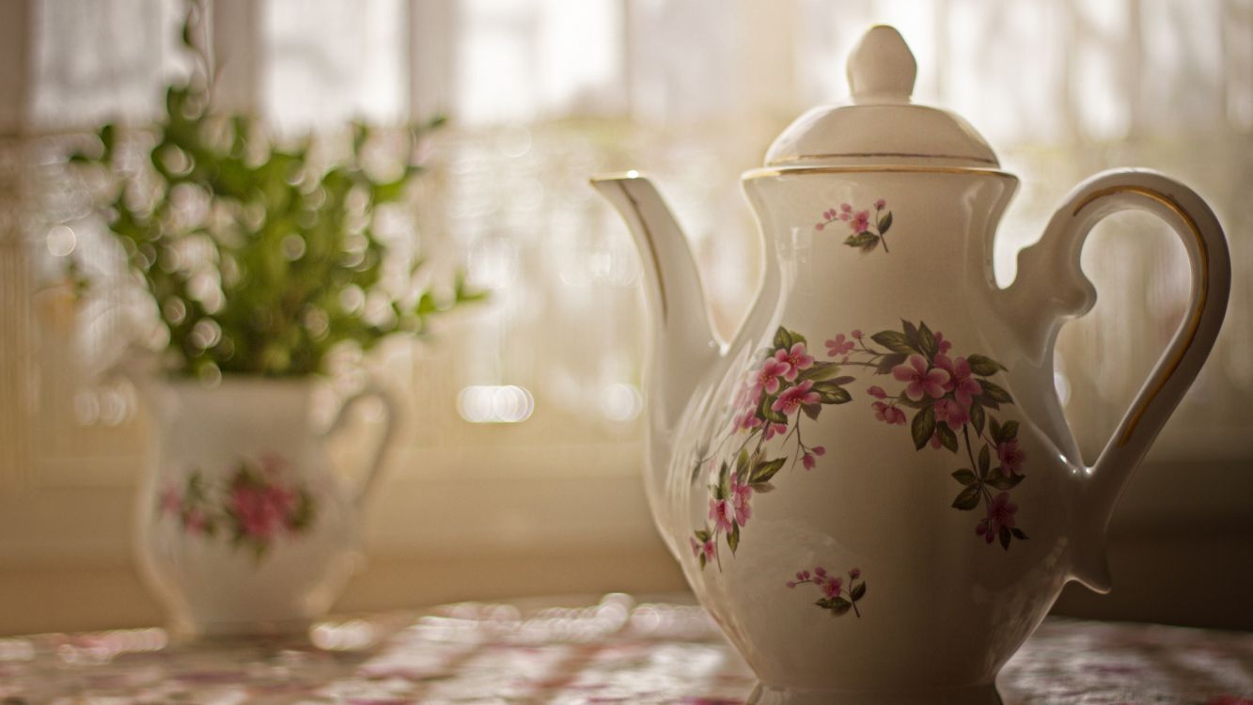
- I need the actual distance from the teapot spout near 666,302 to the teapot lid near 881,120, not the on-screen one.
A) 6.8 inches B) 3.8 inches
- B
- In this image, which is closer: the surface at 325,545 or the teapot spout near 666,302?
A) the surface at 325,545 B) the teapot spout near 666,302
- B
- Please tell me the depth of the teapot handle near 1082,297 as seen from the camera.
A) 5.3 inches B) 23.5 inches C) 11.1 inches
- B
